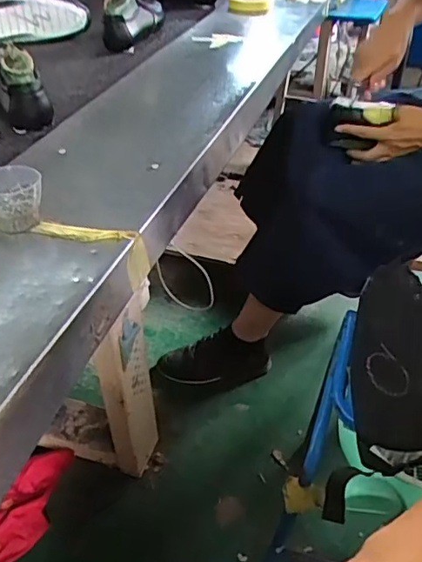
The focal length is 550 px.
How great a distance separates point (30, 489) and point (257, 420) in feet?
1.61

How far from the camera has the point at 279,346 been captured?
4.549 ft

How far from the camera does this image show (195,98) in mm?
854

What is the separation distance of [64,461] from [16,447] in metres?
0.74

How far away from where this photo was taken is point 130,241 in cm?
54.9

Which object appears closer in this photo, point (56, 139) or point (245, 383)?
point (56, 139)

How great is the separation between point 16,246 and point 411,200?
0.66 meters

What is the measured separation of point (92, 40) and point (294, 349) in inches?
33.47

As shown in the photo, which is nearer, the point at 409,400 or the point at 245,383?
the point at 409,400

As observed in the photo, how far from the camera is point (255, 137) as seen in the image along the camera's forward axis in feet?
7.24

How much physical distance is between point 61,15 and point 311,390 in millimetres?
1007

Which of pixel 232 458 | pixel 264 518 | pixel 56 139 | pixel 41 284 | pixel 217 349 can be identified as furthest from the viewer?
pixel 217 349

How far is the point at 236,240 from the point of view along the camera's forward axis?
1.58 meters

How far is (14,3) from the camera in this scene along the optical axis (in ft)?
4.01

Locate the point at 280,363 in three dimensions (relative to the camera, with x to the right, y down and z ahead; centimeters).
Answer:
(17.3, 20.4, 134.4)

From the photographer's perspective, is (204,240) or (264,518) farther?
(204,240)

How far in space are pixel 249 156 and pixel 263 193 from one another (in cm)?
94.6

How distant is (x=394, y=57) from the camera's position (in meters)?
1.11

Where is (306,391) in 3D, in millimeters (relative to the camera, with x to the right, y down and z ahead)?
(226, 262, 1271)

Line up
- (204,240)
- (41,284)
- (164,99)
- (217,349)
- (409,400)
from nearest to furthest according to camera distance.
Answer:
1. (41,284)
2. (409,400)
3. (164,99)
4. (217,349)
5. (204,240)

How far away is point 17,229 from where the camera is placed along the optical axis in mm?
572

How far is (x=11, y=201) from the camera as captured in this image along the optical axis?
56.5 centimetres

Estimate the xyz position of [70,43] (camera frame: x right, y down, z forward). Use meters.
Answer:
(-0.309, -0.526, 1.238)
